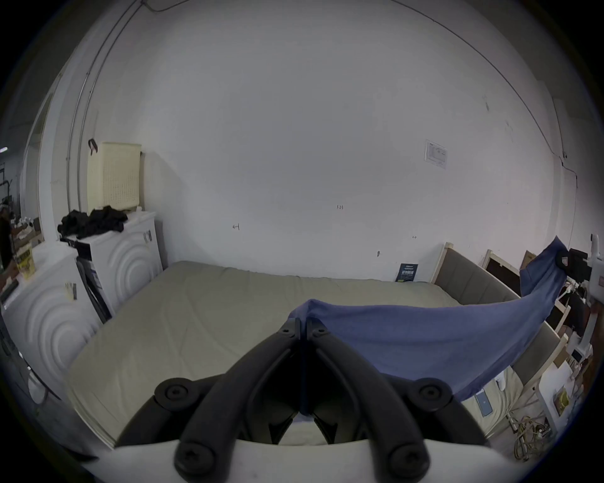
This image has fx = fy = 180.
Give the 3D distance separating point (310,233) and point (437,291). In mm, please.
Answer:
distance from point (310,233) to point (437,291) is roughly 1020 mm
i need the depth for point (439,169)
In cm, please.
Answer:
Along the camera's viewing axis, point (439,169) is 97 cm out.
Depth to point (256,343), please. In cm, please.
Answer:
Along the camera's viewing axis, point (256,343) is 61 cm out.
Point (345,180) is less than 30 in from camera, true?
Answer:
No.
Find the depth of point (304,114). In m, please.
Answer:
In camera coordinates, point (304,114) has a depth of 0.87 m.
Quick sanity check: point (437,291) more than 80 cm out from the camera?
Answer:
Yes.
